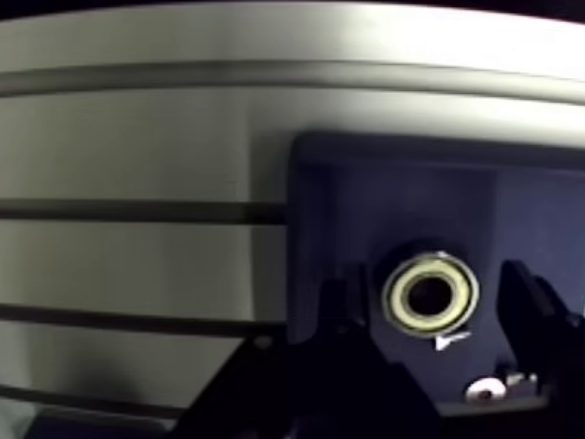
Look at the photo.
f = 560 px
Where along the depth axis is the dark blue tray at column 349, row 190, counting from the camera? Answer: About 18.4 centimetres
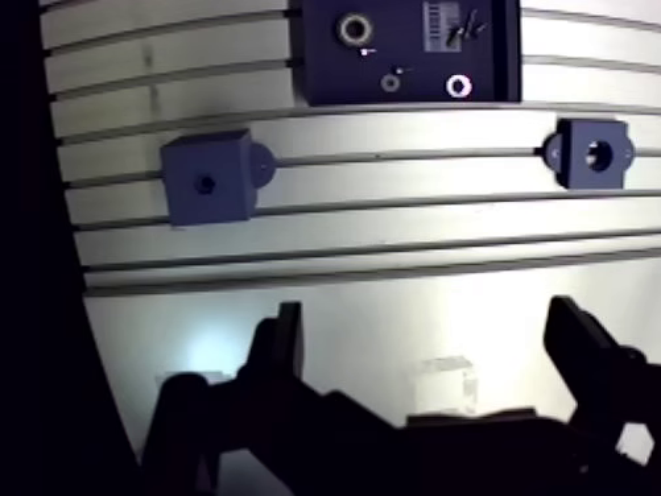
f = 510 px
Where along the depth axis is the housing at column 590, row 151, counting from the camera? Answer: About 50.4 centimetres
